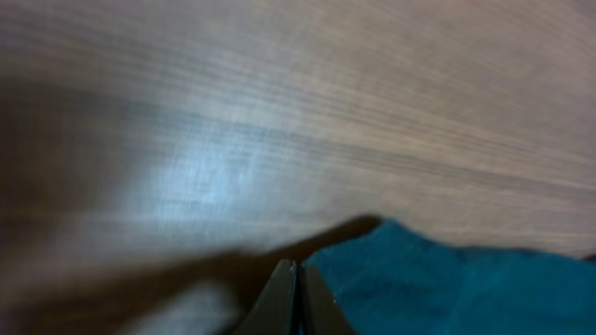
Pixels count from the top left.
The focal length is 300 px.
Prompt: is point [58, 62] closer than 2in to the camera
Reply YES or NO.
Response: NO

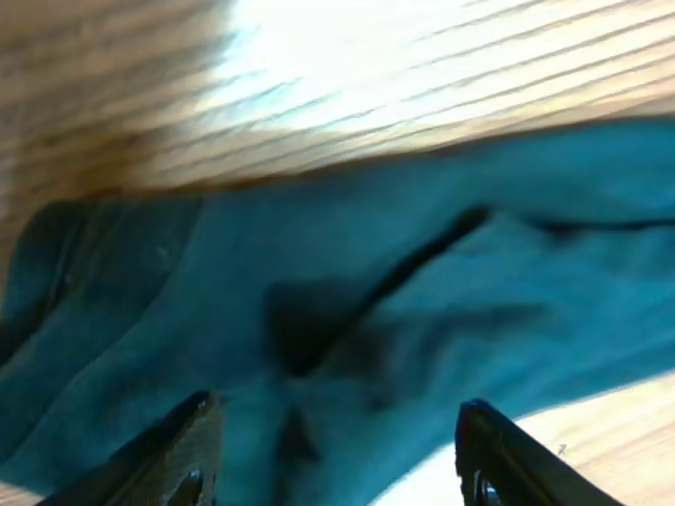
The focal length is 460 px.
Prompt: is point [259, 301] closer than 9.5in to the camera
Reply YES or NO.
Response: YES

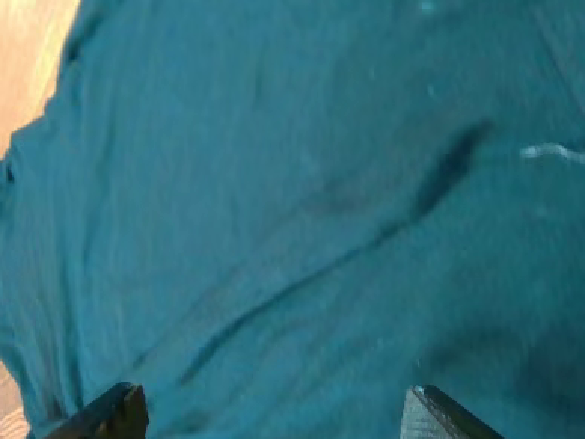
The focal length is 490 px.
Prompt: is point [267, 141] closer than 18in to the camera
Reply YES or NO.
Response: YES

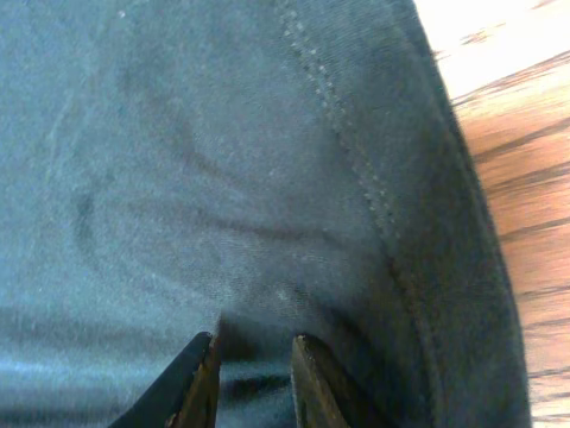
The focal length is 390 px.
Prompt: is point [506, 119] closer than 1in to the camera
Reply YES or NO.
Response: NO

